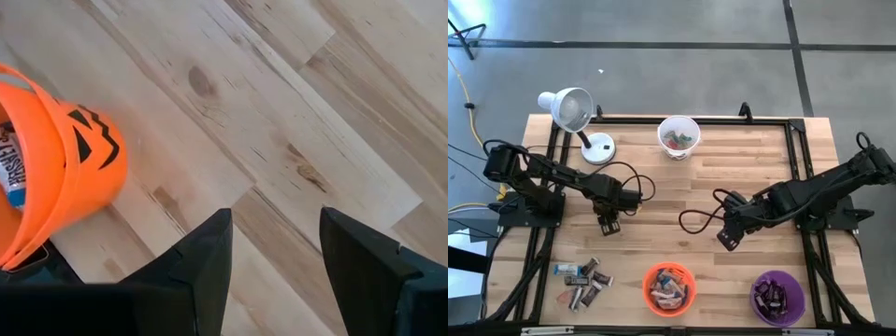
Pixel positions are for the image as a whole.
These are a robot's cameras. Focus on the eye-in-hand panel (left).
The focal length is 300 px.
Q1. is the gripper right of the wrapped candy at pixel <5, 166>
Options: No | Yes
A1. Yes

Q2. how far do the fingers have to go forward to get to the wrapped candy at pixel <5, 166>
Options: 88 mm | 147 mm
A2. 147 mm

